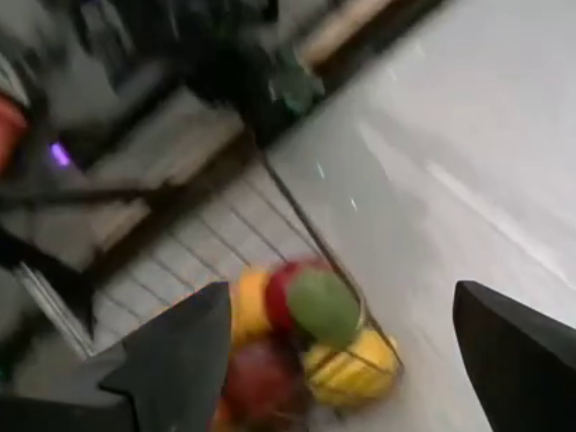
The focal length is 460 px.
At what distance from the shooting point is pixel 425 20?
1.921ft

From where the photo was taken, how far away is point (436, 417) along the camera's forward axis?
0.309 metres

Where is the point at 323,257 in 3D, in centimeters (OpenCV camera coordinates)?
(3.5, 4.1, 45.4)

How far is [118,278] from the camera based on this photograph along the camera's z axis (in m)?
0.658

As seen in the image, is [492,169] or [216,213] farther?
[216,213]

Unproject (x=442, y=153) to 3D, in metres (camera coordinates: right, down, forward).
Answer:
(0.151, -0.061, 0.442)

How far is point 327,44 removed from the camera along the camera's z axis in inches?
26.22

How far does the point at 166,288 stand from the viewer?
22.72 inches

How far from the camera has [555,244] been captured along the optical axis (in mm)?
328

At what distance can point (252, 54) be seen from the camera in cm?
54.8

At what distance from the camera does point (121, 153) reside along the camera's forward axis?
0.895 meters

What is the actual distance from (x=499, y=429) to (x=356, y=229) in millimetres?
368

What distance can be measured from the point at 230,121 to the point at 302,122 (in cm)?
13.3

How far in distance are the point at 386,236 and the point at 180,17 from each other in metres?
0.254

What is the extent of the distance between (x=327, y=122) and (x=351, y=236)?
0.636ft

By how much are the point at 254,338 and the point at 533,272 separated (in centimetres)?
21.6

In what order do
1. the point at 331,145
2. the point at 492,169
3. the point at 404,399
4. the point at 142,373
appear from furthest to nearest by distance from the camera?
the point at 331,145 → the point at 492,169 → the point at 404,399 → the point at 142,373

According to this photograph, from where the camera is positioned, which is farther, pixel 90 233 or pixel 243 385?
pixel 90 233

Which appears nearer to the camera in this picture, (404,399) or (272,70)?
(404,399)

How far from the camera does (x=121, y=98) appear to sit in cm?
91.9

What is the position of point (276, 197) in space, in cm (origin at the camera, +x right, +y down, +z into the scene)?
(-1.3, -2.3, 55.4)

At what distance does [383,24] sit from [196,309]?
0.611m

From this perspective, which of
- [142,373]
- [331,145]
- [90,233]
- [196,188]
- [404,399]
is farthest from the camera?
[90,233]
